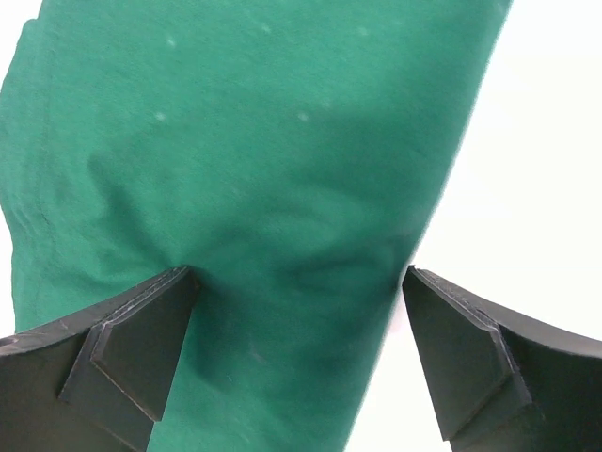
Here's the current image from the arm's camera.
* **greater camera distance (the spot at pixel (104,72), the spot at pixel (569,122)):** spot at pixel (104,72)
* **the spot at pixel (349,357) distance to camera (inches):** 6
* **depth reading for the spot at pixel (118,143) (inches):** 6
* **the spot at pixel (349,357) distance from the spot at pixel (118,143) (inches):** 5
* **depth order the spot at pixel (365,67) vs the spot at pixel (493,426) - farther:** spot at pixel (365,67)
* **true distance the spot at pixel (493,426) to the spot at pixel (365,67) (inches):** 4
